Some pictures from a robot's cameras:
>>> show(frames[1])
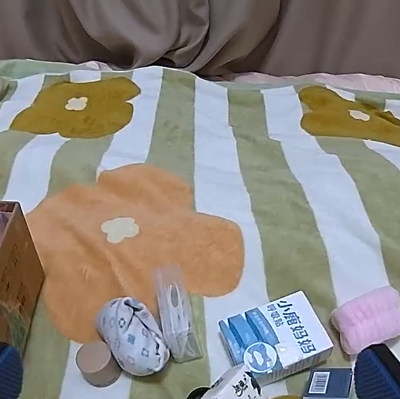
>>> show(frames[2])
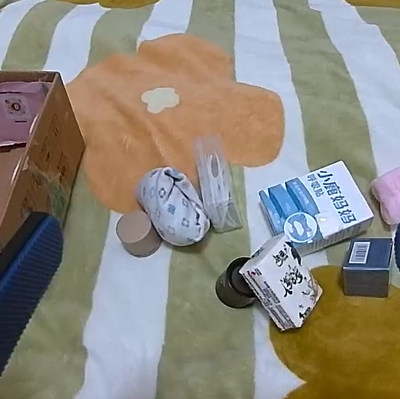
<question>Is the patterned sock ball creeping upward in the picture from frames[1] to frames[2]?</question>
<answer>yes</answer>
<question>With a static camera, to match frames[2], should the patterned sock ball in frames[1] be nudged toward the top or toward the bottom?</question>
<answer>toward the top</answer>
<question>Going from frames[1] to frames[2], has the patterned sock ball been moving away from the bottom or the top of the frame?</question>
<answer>the bottom</answer>
